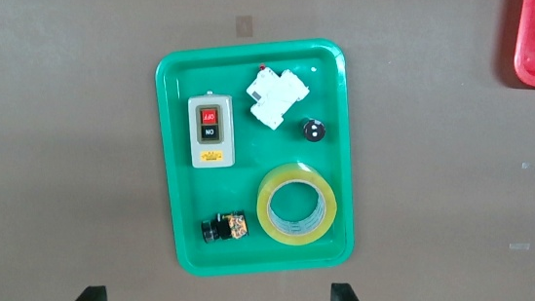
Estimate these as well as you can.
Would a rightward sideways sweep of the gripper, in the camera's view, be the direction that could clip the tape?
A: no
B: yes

B

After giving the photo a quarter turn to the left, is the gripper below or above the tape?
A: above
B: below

B

